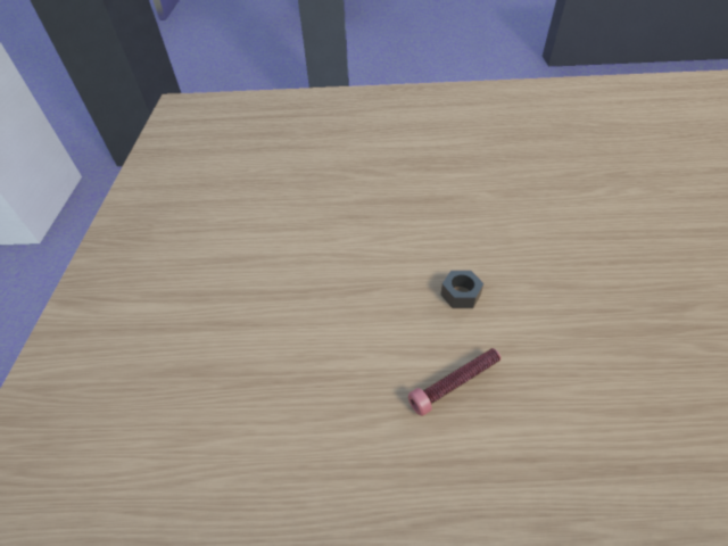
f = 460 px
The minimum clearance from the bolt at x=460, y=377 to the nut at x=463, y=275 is 0.038 meters.
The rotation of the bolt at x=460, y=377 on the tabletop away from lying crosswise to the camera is 32 degrees.
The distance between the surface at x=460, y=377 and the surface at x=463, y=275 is 0.082 meters.
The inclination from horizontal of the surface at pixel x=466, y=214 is 0 degrees.
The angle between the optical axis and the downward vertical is 41 degrees.
